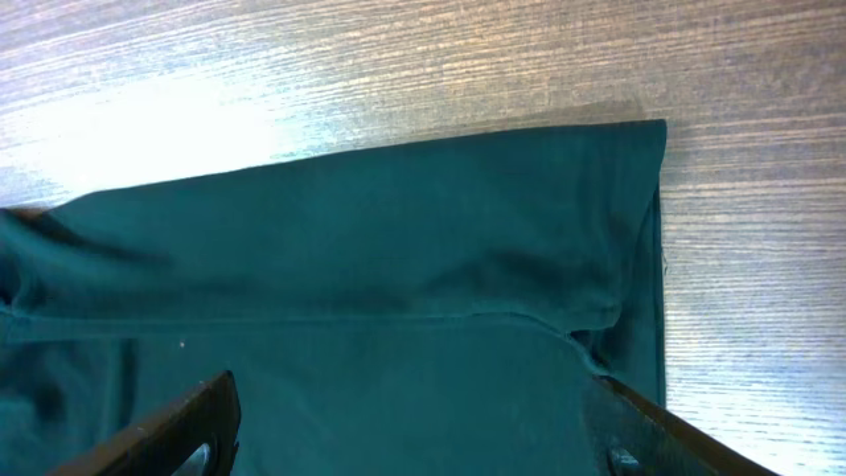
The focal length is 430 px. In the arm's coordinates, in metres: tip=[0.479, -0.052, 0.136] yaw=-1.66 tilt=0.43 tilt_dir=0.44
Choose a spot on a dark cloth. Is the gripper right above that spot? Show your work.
Dark cloth: pixel (413, 283)
Spot straight below the gripper: (479, 285)
Gap right in the image ~ -0.037 m
Gap up in the image ~ -0.001 m
Image right, in the arm's axes = (cos(yaw), sin(yaw)) = (cos(-1.66), sin(-1.66)) = (-0.089, -0.996)
Image up, in the arm's axes = (-sin(yaw), cos(yaw)) = (0.996, -0.089)
Move = gap right * image right + gap up * image up = -0.037 * (-0.089, -0.996) + (-0.001) * (0.996, -0.089) = (0.002, 0.037) m
Goal = tip + move = (0.479, -0.052) + (0.002, 0.037) = (0.481, -0.015) m
Distance to move = sqrt(0.002**2 + 0.037**2) = 0.037 m
Lined up (within 0.02 m)? 0.037 >= 0.02, so no
